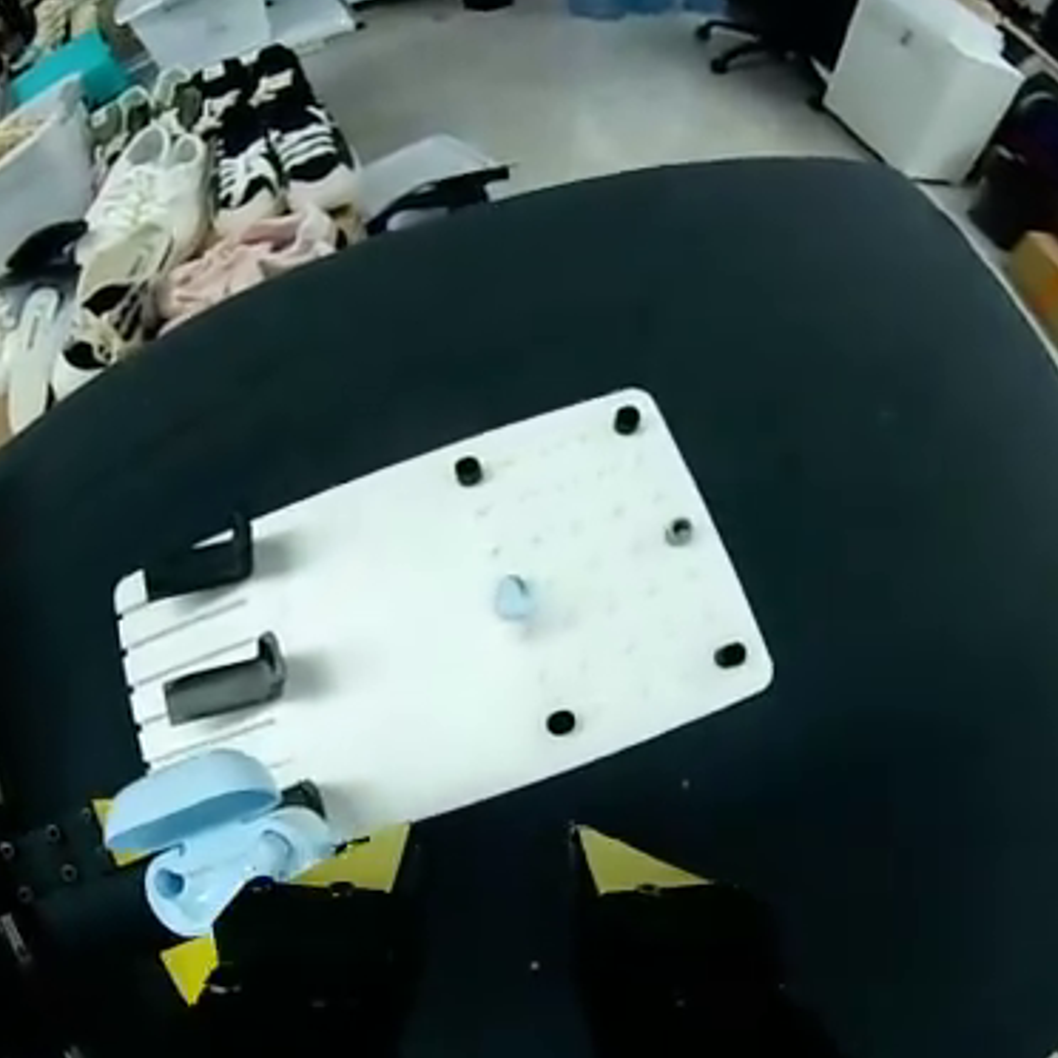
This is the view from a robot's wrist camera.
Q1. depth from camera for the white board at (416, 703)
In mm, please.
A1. Approx. 258 mm.

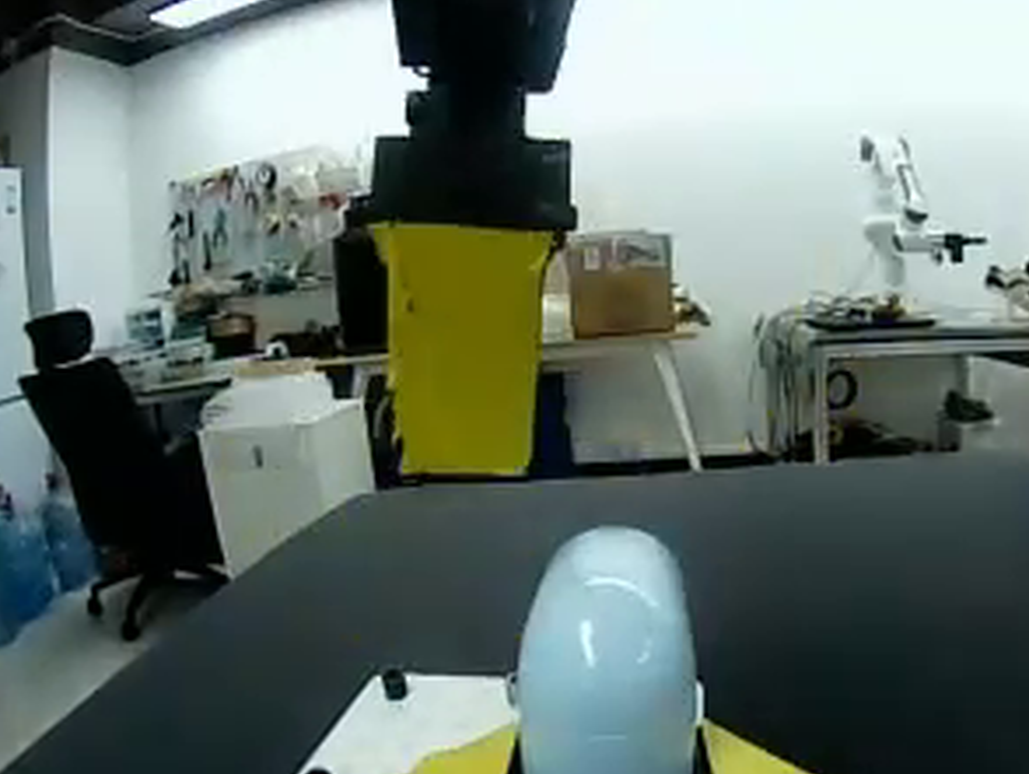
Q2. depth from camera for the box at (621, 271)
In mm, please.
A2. Approx. 2451 mm.

